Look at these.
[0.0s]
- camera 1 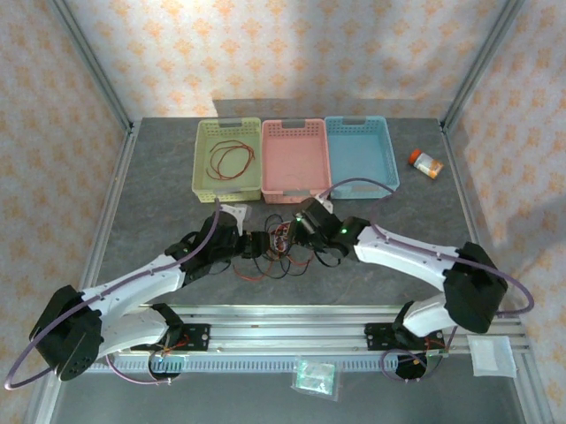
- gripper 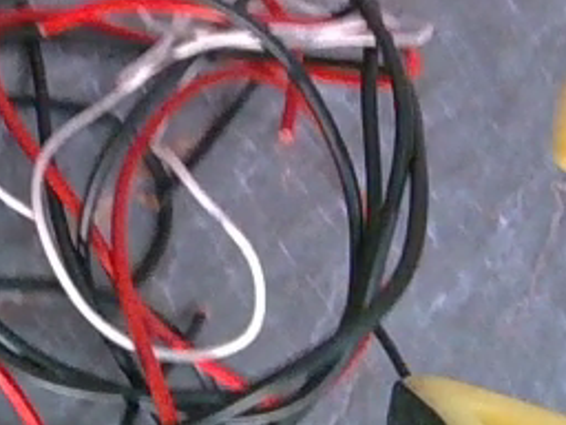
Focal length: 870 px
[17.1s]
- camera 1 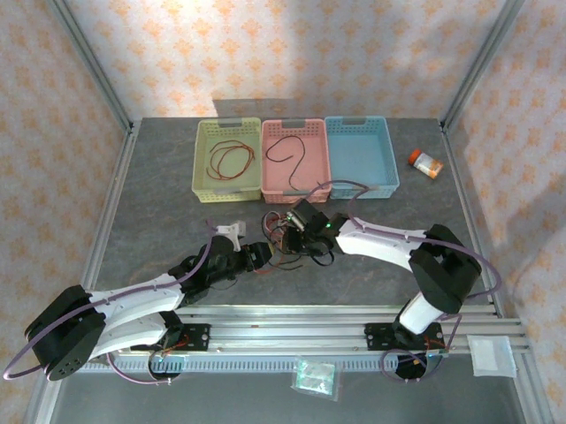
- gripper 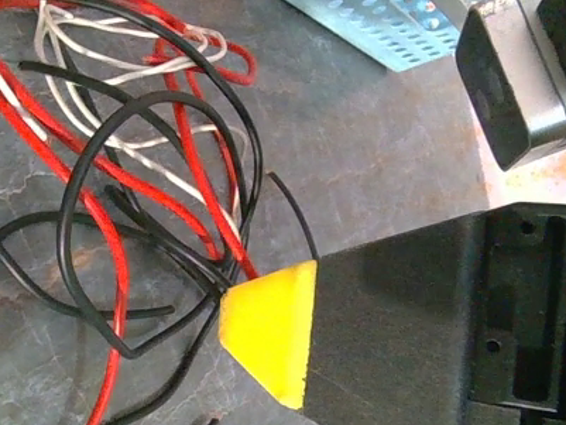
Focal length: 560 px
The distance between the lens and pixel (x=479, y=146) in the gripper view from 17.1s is 73.8 cm.
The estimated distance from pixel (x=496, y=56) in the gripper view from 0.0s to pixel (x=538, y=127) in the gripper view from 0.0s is 3.0 cm.
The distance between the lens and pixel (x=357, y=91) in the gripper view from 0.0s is 27.6 cm.
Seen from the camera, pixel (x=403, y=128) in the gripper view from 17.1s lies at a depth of 48.8 cm.
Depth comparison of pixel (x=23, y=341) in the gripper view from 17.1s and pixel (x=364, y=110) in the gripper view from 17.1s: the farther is pixel (x=364, y=110) in the gripper view from 17.1s.
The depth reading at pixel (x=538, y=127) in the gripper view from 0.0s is 33.2 cm.
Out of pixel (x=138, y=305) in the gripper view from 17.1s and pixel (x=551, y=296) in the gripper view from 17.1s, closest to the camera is pixel (x=551, y=296) in the gripper view from 17.1s.
